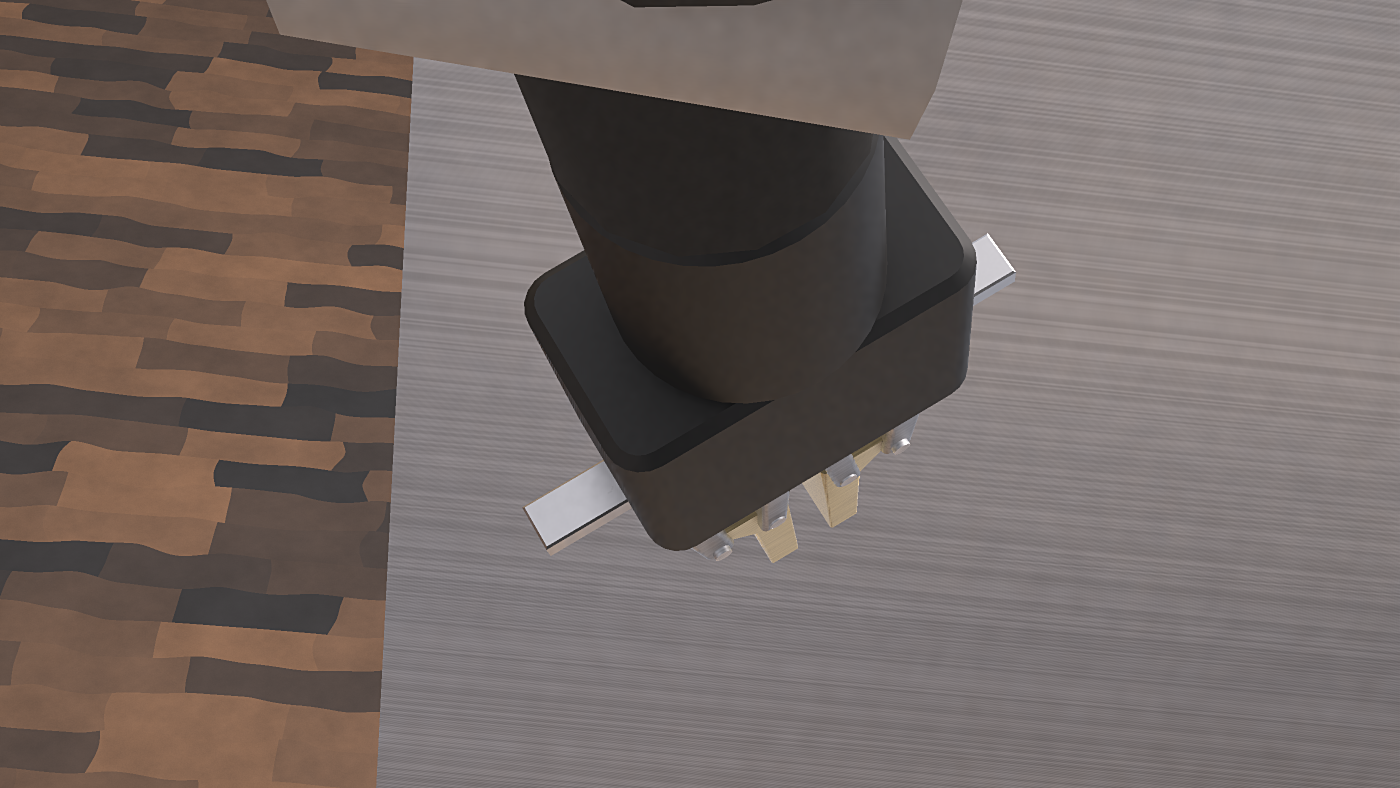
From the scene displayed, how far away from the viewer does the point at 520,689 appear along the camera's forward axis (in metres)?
0.800

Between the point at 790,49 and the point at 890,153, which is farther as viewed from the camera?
the point at 890,153

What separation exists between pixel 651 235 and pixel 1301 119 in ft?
1.432

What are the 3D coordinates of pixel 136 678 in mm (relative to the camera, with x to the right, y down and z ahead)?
(-491, 248, 1557)

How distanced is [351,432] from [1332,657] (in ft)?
4.044

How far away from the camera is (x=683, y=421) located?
0.320 metres

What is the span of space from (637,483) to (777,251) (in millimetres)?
80

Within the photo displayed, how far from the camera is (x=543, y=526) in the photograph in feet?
1.244

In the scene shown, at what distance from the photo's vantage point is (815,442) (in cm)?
35.5

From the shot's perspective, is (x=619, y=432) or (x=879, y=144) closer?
(x=879, y=144)

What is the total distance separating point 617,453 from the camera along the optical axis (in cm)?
32.0

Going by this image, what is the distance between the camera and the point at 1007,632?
785 mm

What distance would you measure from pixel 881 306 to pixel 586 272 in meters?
0.055

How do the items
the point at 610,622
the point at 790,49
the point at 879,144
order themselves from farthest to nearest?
the point at 610,622 > the point at 879,144 > the point at 790,49

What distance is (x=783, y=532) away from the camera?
1.469ft

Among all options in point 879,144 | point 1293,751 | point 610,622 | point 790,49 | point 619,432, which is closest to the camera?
point 790,49

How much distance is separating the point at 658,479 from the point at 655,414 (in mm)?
13

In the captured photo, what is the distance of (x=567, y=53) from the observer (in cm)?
19.3

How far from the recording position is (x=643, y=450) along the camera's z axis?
0.319 m

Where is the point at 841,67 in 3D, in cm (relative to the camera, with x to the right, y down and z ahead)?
(1.5, -3.4, 18.7)

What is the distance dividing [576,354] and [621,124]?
10.7cm

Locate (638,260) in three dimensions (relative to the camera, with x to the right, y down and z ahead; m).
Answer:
(-0.009, -0.020, 0.265)

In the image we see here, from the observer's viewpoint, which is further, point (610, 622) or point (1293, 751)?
point (1293, 751)
